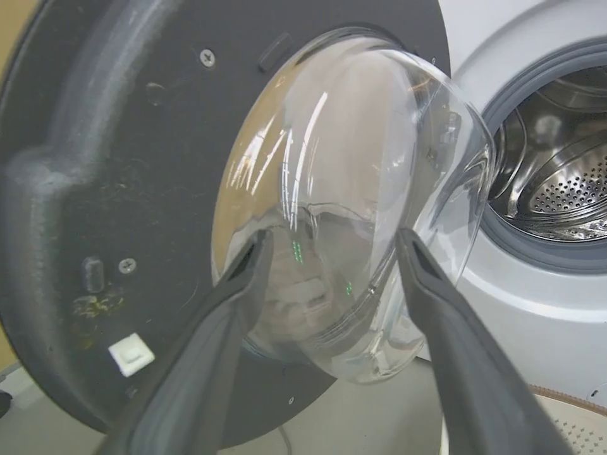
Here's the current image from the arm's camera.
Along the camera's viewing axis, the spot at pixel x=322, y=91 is 184 mm out.
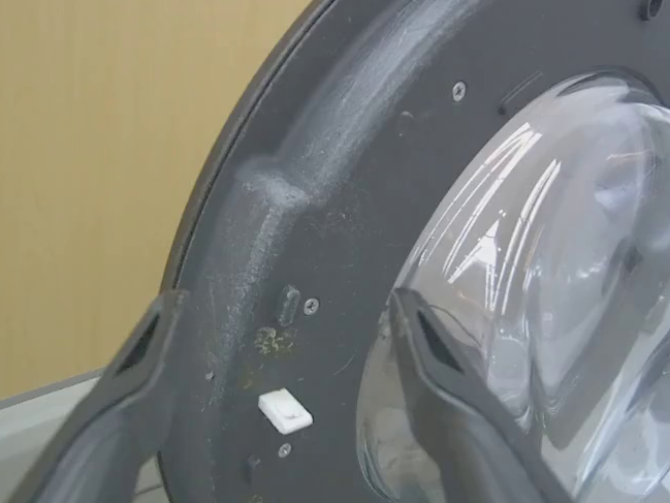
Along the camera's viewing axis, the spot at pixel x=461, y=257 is 236 mm out.
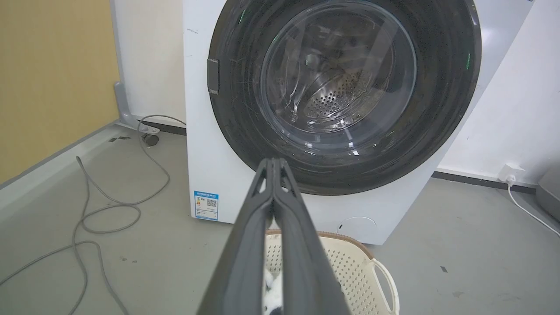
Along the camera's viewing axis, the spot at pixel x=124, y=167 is 827 mm out.
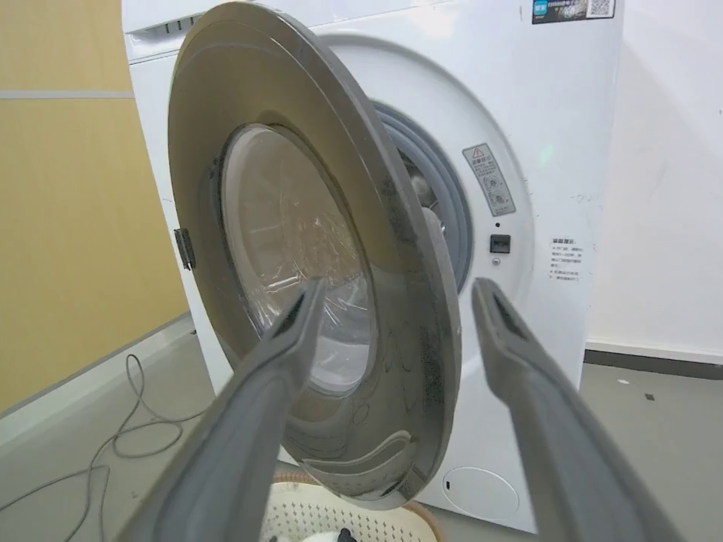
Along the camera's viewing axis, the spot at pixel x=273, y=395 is 78 mm out.
